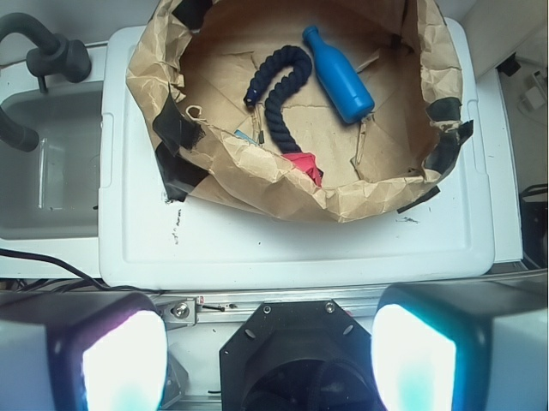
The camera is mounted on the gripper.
Q1. Give the depth of the grey sink near <48, 163> relative to the camera. A rough figure will do.
A1. Looks like 14 inches.

Q2. What distance is pixel <177, 273> from the camera at? A rough figure will do.
A2. It's roughly 11 inches from the lens.

Q3. Pixel <246, 70> is less than 30 inches from camera, true? True or false?
A3. True.

Q4. Check whether the distance from the camera to pixel <279, 223> is below 8 inches. True or false?
A4. False.

Q5. Using depth, how far is pixel <246, 70> from the grey sink near <48, 163>? A rough figure will do.
A5. They're about 11 inches apart.

